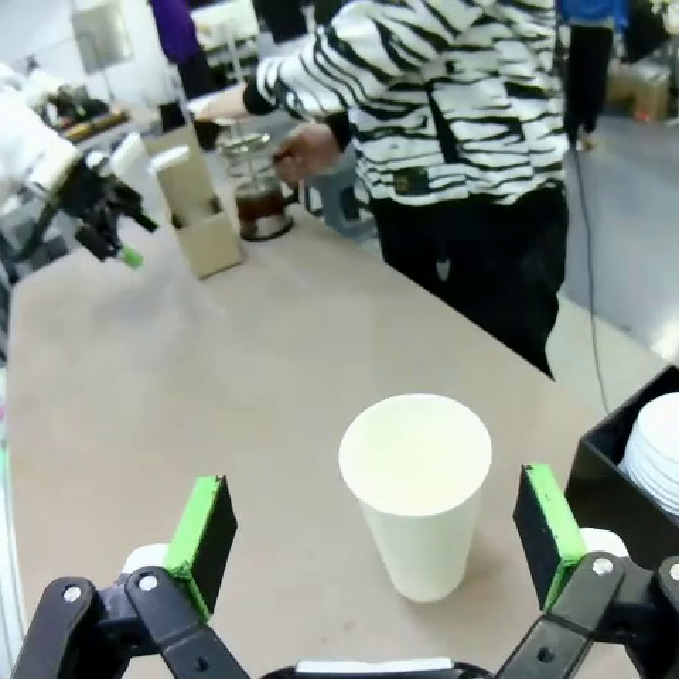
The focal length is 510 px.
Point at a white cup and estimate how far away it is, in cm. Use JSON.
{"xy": [415, 460], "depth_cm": 33.6}
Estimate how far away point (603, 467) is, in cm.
28.6
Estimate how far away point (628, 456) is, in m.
0.303
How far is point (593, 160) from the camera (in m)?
2.985
